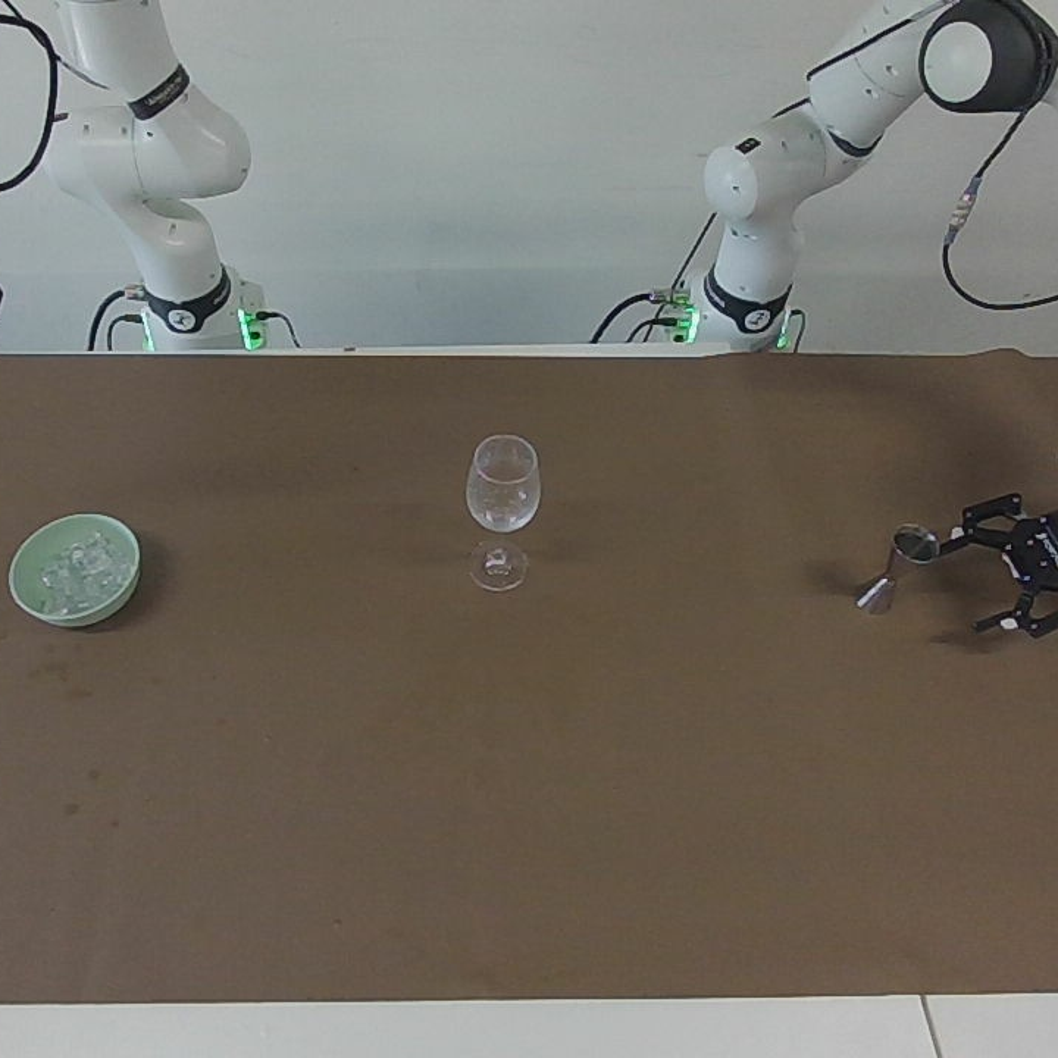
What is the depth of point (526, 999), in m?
0.783
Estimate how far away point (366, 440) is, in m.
1.158
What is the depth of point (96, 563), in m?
0.999
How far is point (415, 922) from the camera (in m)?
0.821
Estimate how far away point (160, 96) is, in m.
1.036
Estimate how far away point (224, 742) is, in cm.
91.8
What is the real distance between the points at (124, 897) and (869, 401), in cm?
105.9
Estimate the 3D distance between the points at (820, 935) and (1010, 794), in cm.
25.7
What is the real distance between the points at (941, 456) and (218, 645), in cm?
91.8
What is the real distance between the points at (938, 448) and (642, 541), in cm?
42.6
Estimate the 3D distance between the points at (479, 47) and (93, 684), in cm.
120.7
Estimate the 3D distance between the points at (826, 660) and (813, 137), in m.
0.636
